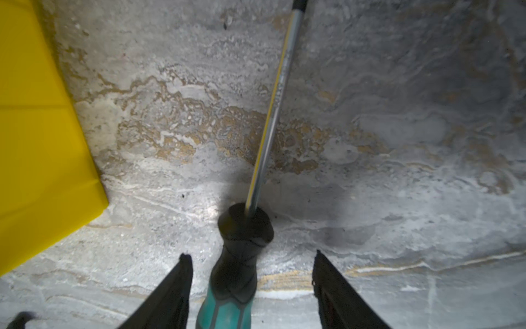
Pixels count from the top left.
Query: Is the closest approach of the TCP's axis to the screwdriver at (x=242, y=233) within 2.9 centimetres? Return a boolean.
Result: True
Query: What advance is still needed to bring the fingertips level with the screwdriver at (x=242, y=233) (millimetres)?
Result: Approximately 5 millimetres.
